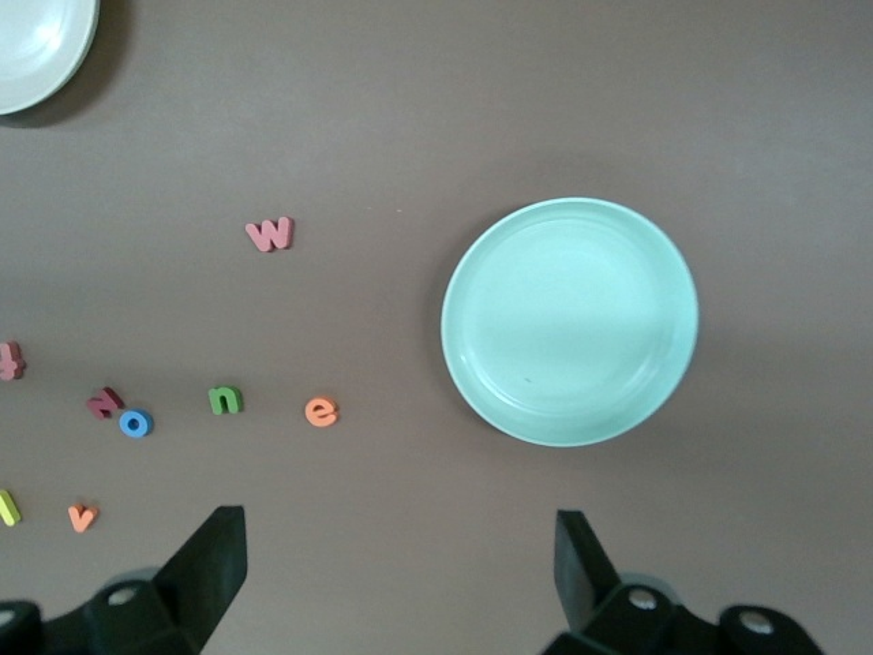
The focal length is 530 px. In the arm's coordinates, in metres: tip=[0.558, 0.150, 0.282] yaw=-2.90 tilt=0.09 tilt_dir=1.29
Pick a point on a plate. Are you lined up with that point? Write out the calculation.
Plate: pixel (570, 300)
Where the gripper would land: (437, 336)
Gap right in the image ≈ 0.107 m
Gap up in the image ≈ 0.030 m
Image right, in the arm's axes = (cos(yaw), sin(yaw)) = (cos(-2.90), sin(-2.90)) = (-0.971, -0.239)
Image up, in the arm's axes = (-sin(yaw), cos(yaw)) = (0.239, -0.971)
Move = gap right × image right + gap up × image up = 0.107 × (-0.971, -0.239) + 0.030 × (0.239, -0.971) = (-0.097, -0.055) m
New position = tip + move = (0.558, 0.150) + (-0.097, -0.055) = (0.461, 0.095) m
Distance to move = √((-0.097)² + (-0.055)²) = 0.112 m
Lined up (within 0.02 m)? 0.112 ≥ 0.02, so no
